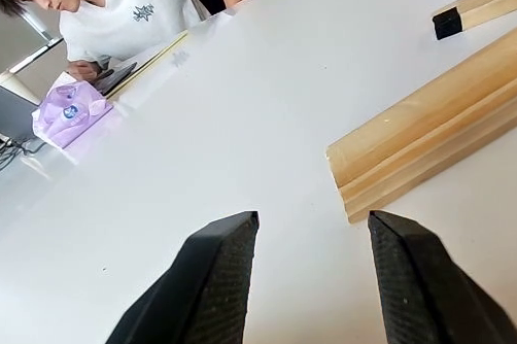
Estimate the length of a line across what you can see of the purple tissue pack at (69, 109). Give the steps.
Real size ~ 12.2 cm
Edges: (39, 136), (93, 89)
Size in pixels = sqrt((93 - 39)**2 + (136 - 89)**2) = 72 px
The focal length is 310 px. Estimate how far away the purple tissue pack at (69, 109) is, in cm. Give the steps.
Depth = focal length * real size / size in pixels = 310 * 12.2 / 72 = 52.5 cm
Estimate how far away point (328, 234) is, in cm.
13.8
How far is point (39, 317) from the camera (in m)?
0.203
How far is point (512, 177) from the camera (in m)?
0.114
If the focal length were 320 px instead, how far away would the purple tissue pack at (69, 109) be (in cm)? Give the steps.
Depth = focal length * real size / size in pixels = 320 * 12.2 / 72 = 54.2 cm
